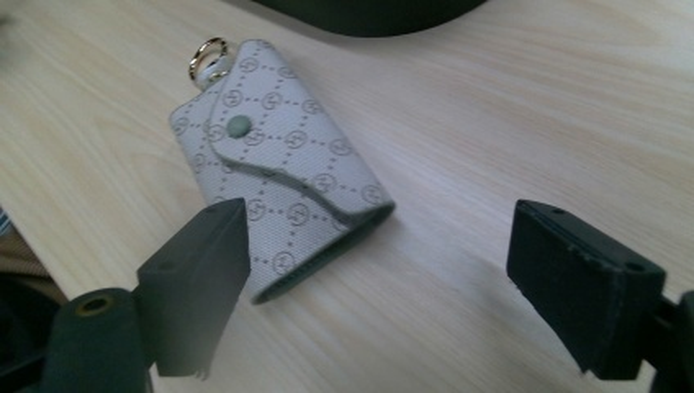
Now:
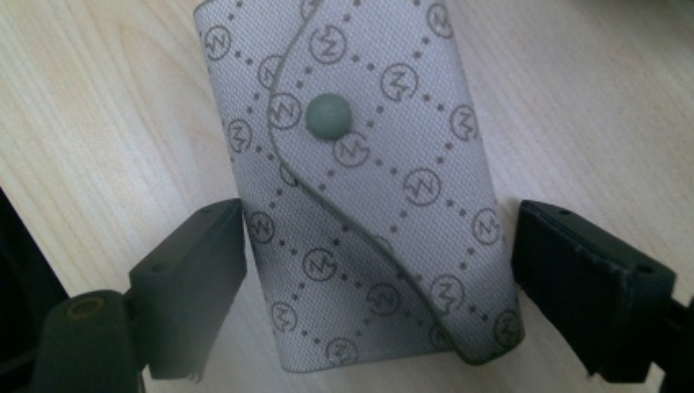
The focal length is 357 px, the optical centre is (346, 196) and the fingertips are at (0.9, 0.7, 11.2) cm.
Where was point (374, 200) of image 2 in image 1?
[271, 154]
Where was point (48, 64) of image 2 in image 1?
[89, 191]
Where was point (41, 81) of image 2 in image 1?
[85, 201]
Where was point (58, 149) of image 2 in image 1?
[93, 237]
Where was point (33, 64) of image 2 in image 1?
[80, 194]
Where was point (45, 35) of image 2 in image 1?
[88, 176]
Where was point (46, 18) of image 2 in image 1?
[89, 167]
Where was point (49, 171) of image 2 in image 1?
[87, 252]
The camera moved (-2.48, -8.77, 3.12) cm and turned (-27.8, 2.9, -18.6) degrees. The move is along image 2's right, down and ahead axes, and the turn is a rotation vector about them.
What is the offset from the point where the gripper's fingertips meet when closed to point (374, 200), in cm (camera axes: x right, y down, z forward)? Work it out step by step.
Match in image 1: (271, 154)
Lens distortion: small
Corrected for the turn = (271, 154) rotated by (27.8, -2.9, 18.6) degrees = (287, -81)
Parallax in y = -81 − 200 = -281 px
Pixels from centre = -81 − 196 = -277 px
Depth = (focal length × move down − pixels from centre × move ahead) / parallax = (357 × (-8.77) − (-277) × 3.12) / (-281) = (-3130.89 − (-864.24)) / (-281) = -2266.65 / (-281) = 8.1 cm
Right of the camera = (x − centre x) × depth / focal length = (374 − 346) × 8.1 / 357 = 0.6 cm
Down from the camera = (y − centre y) × depth / focal length = (200 − 196) × 8.1 / 357 = 0.1 cm
Offset = (right, down, depth) − fingertips = (0.6, 0.1, 8.1) − (0.9, 0.7, 11.2) = (-0.3, -0.6, -3.1) cm
Between the fingers? maybe
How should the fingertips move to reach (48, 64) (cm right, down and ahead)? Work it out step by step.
Match in image 1: (89, 191)
Lens distortion: small
Corrected for the turn = (89, 191) rotated by (27.8, -2.9, 18.6) degrees = (52, -116)
Parallax in y = -116 − 64 = -180 px
Pixels from centre = -116 − 196 = -312 px
Depth = (focal length × move down − pixels from centre × move ahead) / parallax = (357 × (-8.77) − (-312) × 3.12) / (-180) = (-3130.89 − (-973.44)) / (-180) = -2157.45 / (-180) = 12.0 cm
Right of the camera = (x − centre x) × depth / focal length = (48 − 346) × 12.0 / 357 = -10.0 cm
Down from the camera = (y − centre y) × depth / focal length = (64 − 196) × 12.0 / 357 = -4.4 cm
Offset = (right, down, depth) − fingertips = (-10.0, -4.4, 12.0) − (0.9, 0.7, 11.2) = (-10.9, -5.1, 0.8) cm
Between the fingers? no
